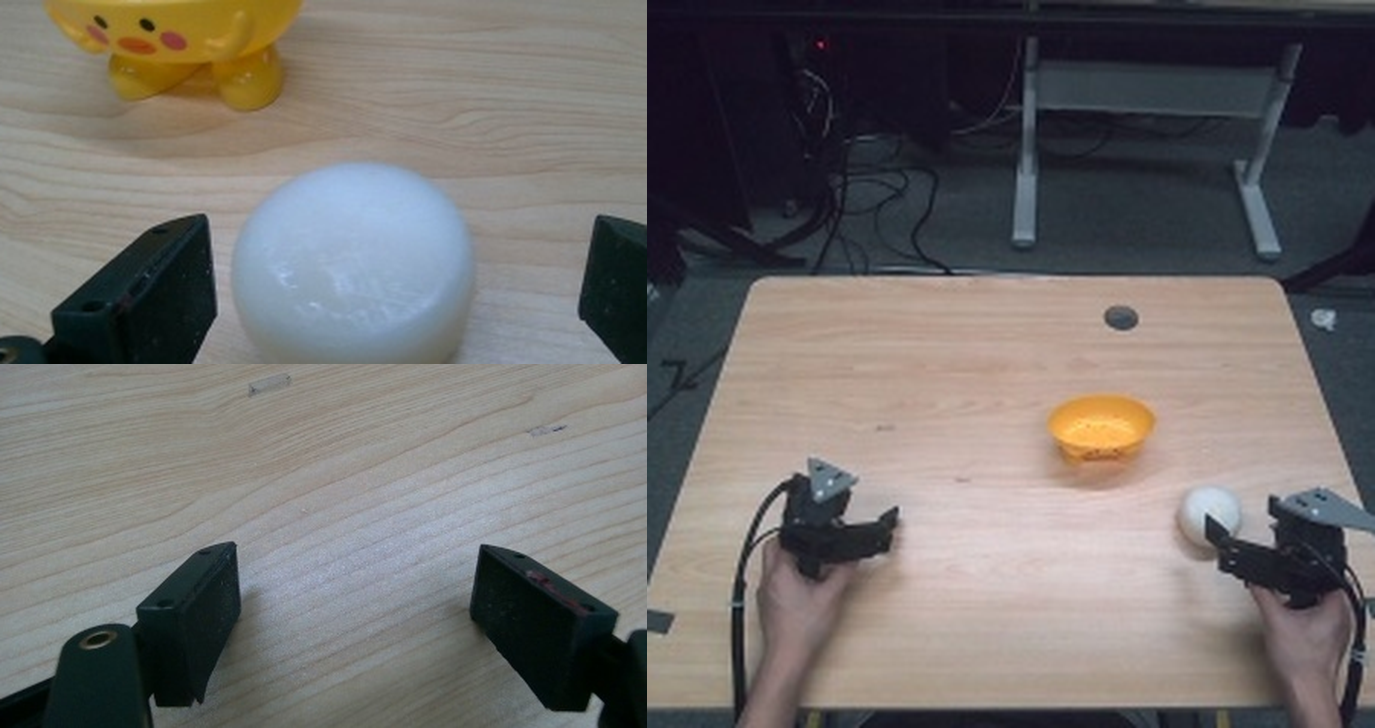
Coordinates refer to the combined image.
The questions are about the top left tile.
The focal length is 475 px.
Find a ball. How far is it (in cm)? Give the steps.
Location: (353, 279)
Edge pixels: (232, 283), (473, 283)
Apparent size = 473 - 232 = 241 px
Physical size: about 6.3 cm
Distance from the camera = focal length * physical size / apparent size = 475 * 6.3 / 241 = 12.4 cm
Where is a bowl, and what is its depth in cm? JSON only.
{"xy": [171, 18], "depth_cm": 17.6}
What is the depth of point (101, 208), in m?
0.190
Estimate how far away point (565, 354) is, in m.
0.138
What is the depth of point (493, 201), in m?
0.174
